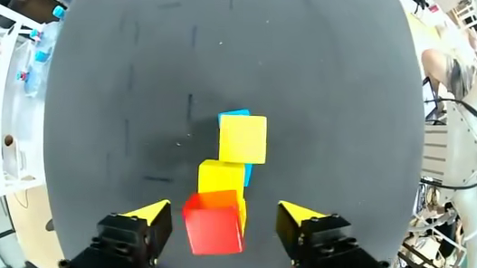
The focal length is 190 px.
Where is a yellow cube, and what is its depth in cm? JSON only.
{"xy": [243, 133], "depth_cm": 12.2}
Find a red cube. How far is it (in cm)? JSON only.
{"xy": [211, 212], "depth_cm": 9.4}
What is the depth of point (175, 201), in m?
0.22
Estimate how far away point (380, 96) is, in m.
0.19
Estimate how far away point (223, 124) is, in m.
0.12
